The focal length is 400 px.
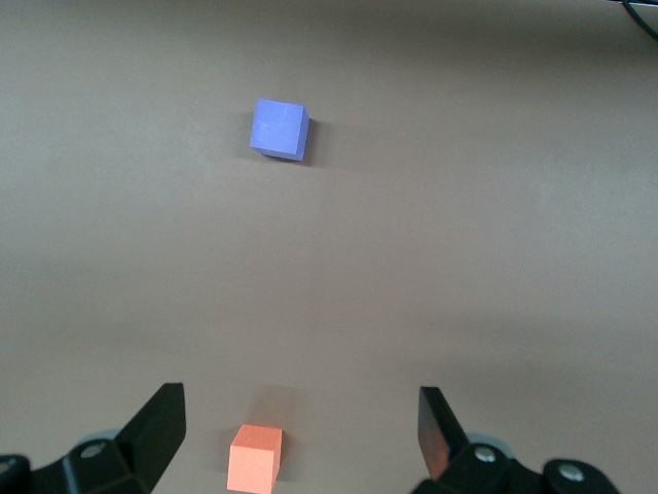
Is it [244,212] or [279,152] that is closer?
[279,152]

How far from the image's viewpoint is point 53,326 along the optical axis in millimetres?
589

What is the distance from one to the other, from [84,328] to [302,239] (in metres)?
0.35

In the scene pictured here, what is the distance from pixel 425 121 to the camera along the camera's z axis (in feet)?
1.75

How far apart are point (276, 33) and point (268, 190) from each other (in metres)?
0.21

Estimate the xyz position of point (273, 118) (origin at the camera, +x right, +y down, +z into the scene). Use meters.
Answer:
(-0.071, -0.159, 0.488)

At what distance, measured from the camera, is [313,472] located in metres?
0.58

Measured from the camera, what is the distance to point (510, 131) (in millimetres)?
527

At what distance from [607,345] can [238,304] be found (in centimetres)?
51.6

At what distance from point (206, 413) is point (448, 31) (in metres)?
0.63

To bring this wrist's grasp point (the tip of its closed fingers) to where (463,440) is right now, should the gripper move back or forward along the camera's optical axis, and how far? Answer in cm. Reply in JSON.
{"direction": "back", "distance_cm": 4.9}

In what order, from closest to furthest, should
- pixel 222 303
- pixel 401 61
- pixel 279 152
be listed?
pixel 279 152 < pixel 401 61 < pixel 222 303

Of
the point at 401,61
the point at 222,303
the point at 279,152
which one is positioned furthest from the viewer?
the point at 222,303

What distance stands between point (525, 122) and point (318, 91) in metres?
0.28

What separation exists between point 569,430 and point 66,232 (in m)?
0.77

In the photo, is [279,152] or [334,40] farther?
[334,40]

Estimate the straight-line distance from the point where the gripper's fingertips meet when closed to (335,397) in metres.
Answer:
0.44

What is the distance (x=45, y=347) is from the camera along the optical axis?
592 mm

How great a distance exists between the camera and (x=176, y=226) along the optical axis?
0.56m

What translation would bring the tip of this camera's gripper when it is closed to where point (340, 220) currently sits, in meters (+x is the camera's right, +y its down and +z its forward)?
(0.023, -0.098, 0.387)

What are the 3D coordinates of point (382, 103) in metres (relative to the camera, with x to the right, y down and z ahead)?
(0.069, -0.195, 0.534)

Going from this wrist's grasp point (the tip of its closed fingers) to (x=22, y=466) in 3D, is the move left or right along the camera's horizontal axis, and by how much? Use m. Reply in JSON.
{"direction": "left", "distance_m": 0.074}

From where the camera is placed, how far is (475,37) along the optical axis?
0.52 metres

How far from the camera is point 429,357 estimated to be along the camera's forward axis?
558mm

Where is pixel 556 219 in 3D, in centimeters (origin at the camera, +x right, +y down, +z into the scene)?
(30.3, -3.9, 53.3)

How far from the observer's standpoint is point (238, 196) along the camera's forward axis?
55.6cm

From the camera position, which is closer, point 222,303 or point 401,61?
point 401,61
